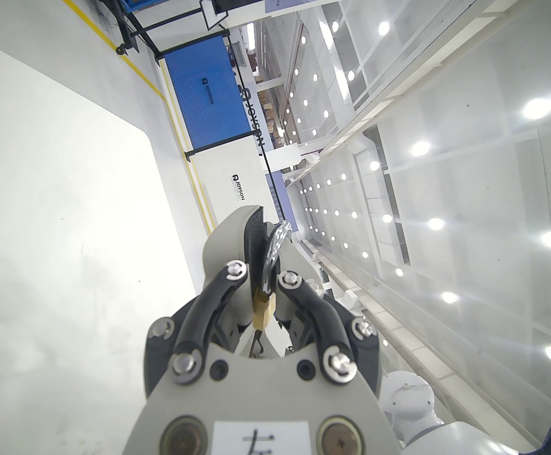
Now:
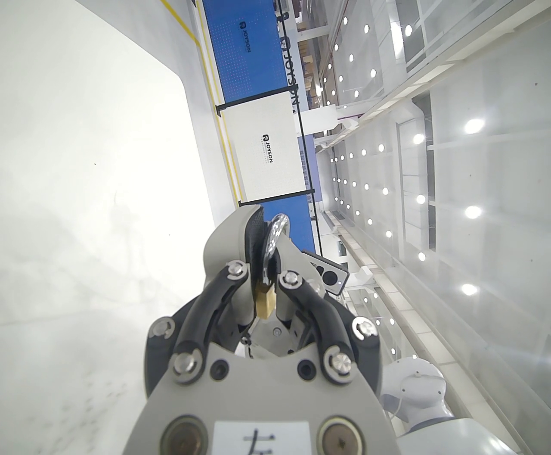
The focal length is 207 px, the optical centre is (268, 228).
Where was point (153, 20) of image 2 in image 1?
[119, 80]
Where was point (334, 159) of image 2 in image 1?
[303, 191]
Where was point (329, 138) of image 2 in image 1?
[296, 172]
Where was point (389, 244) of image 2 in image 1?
[367, 265]
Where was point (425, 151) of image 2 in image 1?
[382, 176]
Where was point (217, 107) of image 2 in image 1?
[186, 154]
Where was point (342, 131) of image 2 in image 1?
[307, 165]
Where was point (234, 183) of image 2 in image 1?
[208, 221]
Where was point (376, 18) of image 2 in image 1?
[323, 68]
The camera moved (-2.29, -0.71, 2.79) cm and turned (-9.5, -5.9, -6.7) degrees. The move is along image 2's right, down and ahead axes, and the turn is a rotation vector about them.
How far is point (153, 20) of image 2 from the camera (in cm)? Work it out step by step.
Same point in image 1: (119, 80)
Lens distortion: too large to triangulate
Estimated depth ≈ 171.1 cm
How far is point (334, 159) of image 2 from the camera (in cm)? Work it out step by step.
Same point in image 1: (303, 191)
Lens distortion: small
With the camera's turn undone = (303, 191) rotated by (9.5, 5.9, 6.7) degrees = (334, 159)
Disparity in x = 334 - 334 = 0 px, too small to triangulate
Estimated depth ≈ 1052.9 cm
